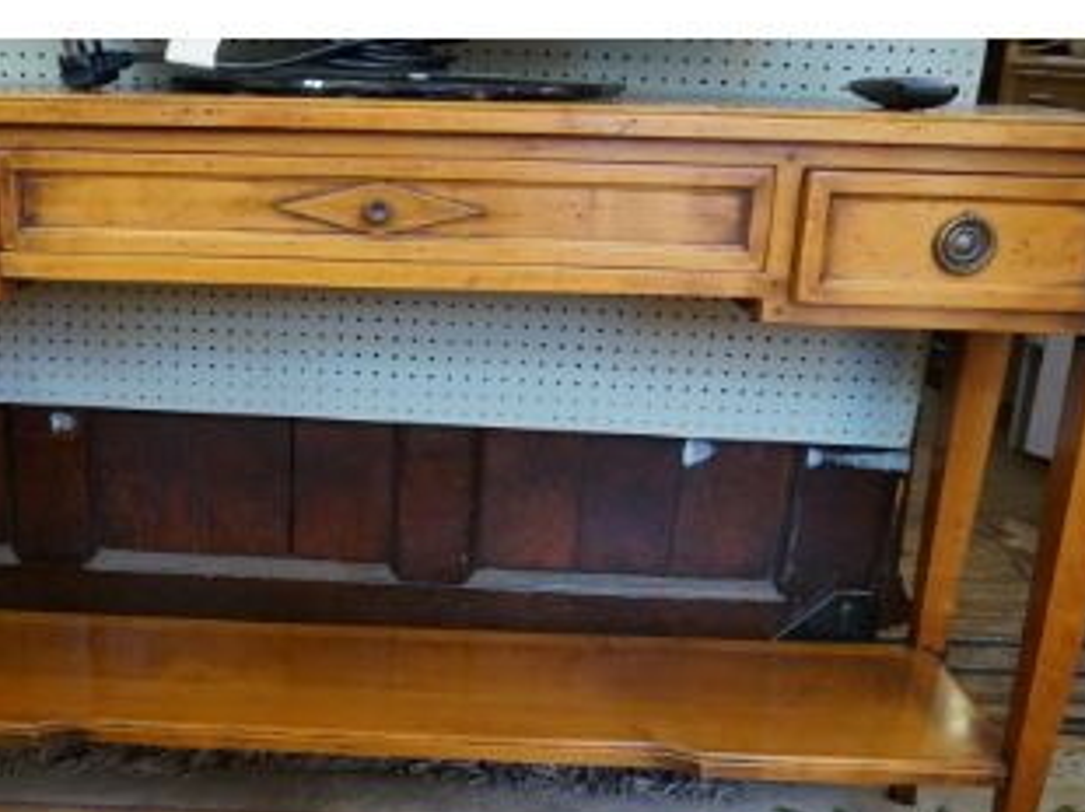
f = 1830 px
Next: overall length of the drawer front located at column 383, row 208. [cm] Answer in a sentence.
Taking its longest dimension, the drawer front located at column 383, row 208 measures about 67 cm.
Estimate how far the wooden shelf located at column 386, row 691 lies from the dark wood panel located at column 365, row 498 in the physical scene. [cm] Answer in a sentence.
The actual distance between the dark wood panel located at column 365, row 498 and the wooden shelf located at column 386, row 691 is close to 33 cm.
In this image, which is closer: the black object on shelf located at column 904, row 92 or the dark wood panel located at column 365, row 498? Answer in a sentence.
For the black object on shelf located at column 904, row 92 versus the dark wood panel located at column 365, row 498, closer to the camera is the black object on shelf.
